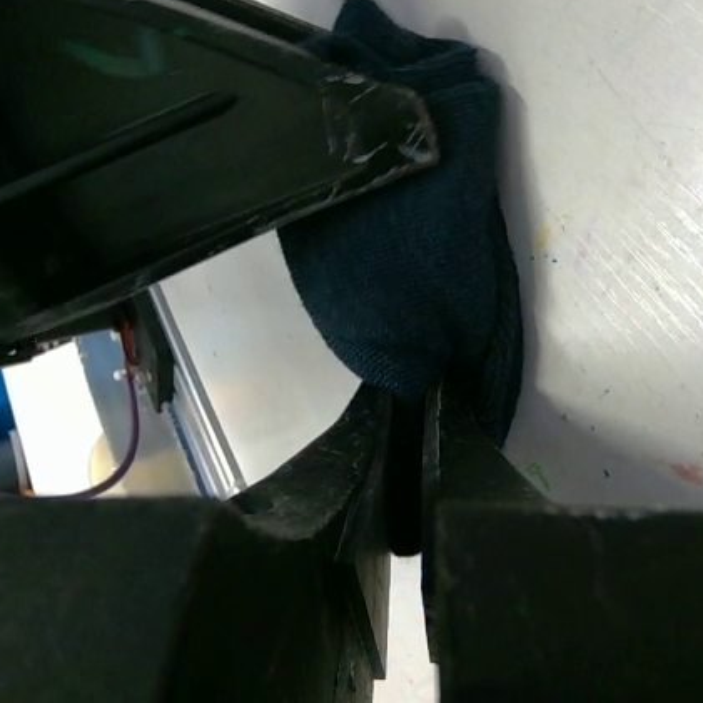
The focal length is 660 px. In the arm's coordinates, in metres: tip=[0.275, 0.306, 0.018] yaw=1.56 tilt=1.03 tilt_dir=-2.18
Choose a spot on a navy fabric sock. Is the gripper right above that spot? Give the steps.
Navy fabric sock: at (403, 269)
Where the gripper would land: (456, 367)
Offset right in the image ≈ 0.010 m (as if seen from straight overhead; perspective puts the point's pixel left of the landing spot)
Offset up in the image ≈ 0.031 m
Image right, in the arm's axes = (cos(yaw), sin(yaw)) = (cos(1.56), sin(1.56)) = (0.011, 1.000)
Image up, in the arm's axes = (-sin(yaw), cos(yaw)) = (-1.000, 0.011)
Move = offset right × image right + offset up × image up = 0.010 × (0.011, 1.000) + 0.031 × (-1.000, 0.011) = (-0.031, 0.010) m
Target = tip + move = (0.275, 0.306) + (-0.031, 0.010) = (0.244, 0.316) m
Length of the move = √((-0.031)² + 0.010²) = 0.033 m
Lined up (within 0.02 m)? 0.033 ≥ 0.02, so no
